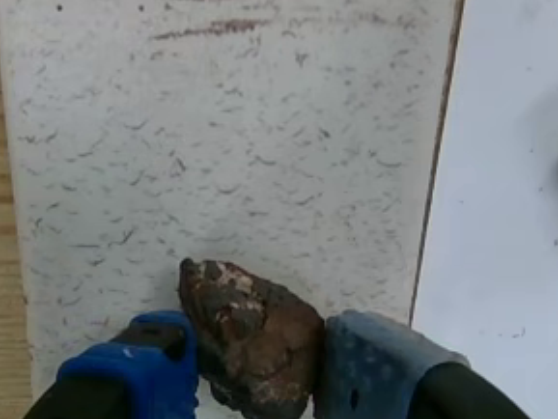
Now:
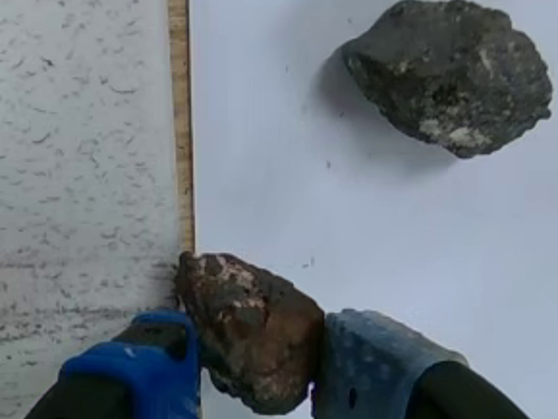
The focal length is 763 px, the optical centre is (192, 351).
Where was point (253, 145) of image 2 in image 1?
[487, 219]
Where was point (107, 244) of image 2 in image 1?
[344, 300]
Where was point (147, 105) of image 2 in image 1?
[407, 179]
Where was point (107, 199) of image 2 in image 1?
[353, 260]
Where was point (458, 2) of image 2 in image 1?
out of view
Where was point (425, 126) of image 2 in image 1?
out of view
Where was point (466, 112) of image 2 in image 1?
out of view
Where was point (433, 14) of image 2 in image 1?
out of view
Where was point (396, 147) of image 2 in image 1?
out of view
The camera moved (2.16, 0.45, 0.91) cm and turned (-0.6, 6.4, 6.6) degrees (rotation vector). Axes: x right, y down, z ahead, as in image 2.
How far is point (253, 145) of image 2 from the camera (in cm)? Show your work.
Match in image 1: (487, 219)
Lens distortion: small
Without the rotation = (487, 219) rotated by (0.6, -6.4, -6.6) degrees = (377, 188)
Shift in x = 377 - 253 = 124 px
Pixels from centre = 377 - 192 = 185 px
Depth = (focal length * move right - pixels from centre * move ahead) / shift = (763 * 2.16 - 185 * 0.91) / 124 = (1648.08 - 168.35) / 124 = 1479.73 / 124 = 11.9 cm
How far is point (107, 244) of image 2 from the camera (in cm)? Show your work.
Match in image 1: (344, 300)
Lens distortion: small
Without the rotation = (344, 300) rotated by (0.6, -6.4, -6.6) degrees = (250, 281)
Shift in x = 250 - 107 = 143 px
Pixels from centre = 250 - 192 = 58 px
Depth = (focal length * move right - pixels from centre * move ahead) / shift = (763 * 2.16 - 58 * 0.91) / 143 = (1648.08 - 52.78) / 143 = 1595.3 / 143 = 11.2 cm
